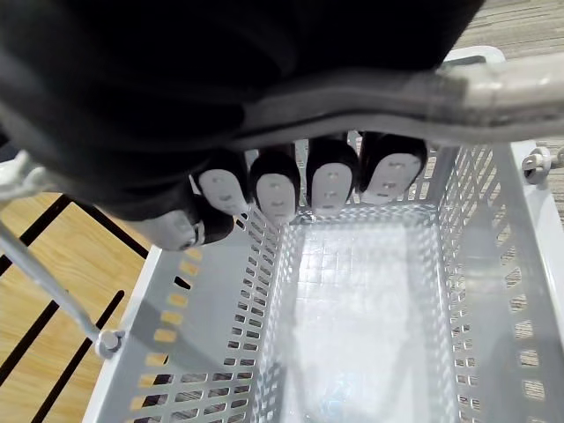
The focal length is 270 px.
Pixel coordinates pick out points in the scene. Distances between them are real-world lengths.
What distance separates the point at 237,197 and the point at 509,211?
0.163m

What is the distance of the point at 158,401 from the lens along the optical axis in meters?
0.194

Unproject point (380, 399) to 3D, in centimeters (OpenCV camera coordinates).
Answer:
(11.2, 19.0, 28.4)

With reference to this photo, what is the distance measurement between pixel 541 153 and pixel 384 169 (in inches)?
4.69

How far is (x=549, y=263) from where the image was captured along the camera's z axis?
12.2 cm

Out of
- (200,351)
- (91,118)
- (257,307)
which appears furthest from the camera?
(257,307)

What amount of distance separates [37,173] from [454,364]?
0.358 m

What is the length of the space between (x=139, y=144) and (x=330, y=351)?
0.332 m

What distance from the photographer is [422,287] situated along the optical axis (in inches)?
12.52

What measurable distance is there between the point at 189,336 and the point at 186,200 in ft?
0.584

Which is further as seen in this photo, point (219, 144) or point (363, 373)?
point (363, 373)

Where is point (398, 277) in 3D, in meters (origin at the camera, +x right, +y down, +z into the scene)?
(0.154, 0.069, 0.333)

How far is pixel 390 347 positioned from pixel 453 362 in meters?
0.060

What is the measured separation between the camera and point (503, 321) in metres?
0.161

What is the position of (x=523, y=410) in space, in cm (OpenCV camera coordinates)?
(12.6, 9.6, 13.2)

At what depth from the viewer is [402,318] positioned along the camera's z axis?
312mm

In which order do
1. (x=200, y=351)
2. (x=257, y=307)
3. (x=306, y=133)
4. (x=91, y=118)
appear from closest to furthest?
(x=91, y=118), (x=306, y=133), (x=200, y=351), (x=257, y=307)

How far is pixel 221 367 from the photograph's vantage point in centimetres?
26.6

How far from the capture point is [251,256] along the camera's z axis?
1.061ft

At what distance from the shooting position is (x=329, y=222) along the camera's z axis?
395mm

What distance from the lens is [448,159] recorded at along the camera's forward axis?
273mm

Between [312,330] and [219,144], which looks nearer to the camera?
[219,144]

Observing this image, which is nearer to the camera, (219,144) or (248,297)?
(219,144)
